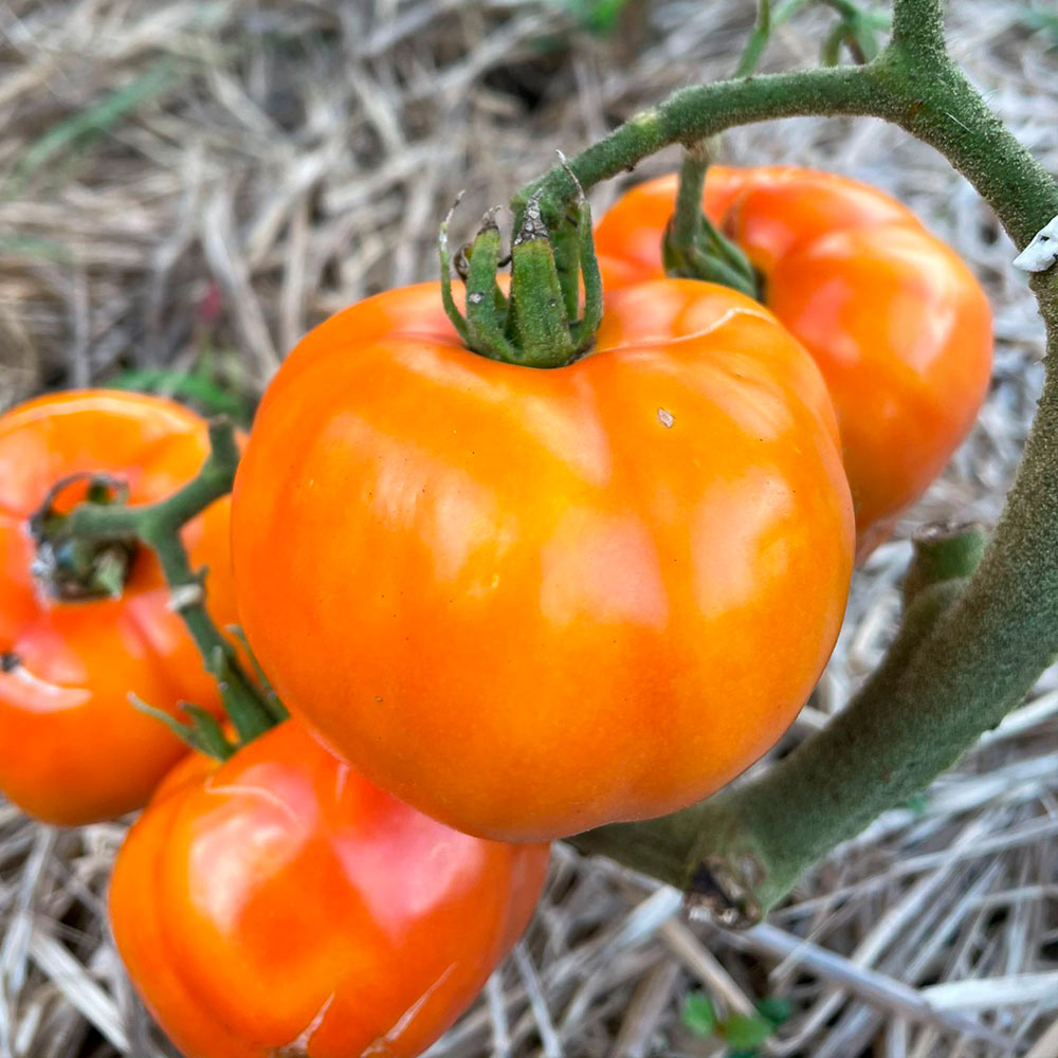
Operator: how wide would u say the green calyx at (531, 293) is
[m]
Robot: 0.021m
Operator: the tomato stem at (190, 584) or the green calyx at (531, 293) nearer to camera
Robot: the green calyx
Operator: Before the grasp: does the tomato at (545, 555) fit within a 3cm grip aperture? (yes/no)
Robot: no
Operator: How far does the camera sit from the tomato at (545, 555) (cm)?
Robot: 20.1cm
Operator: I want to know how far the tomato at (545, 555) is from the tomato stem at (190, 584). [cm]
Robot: 8.9cm
